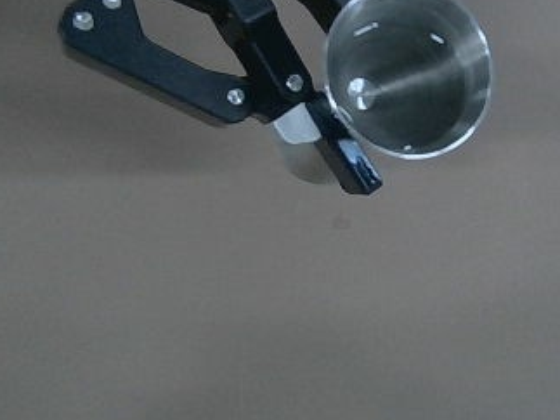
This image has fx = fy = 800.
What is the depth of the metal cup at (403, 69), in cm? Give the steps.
Actual span ≈ 4.6 cm
Opposite edges: (326, 69), (491, 69)
Apparent span = 491 − 326 = 165 px
Depth = focal length × actual span ÷ apparent span = 800 × 4.6 ÷ 165 = 22.3 cm
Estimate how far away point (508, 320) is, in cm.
40.5
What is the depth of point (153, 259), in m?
0.39
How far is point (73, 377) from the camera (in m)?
0.37
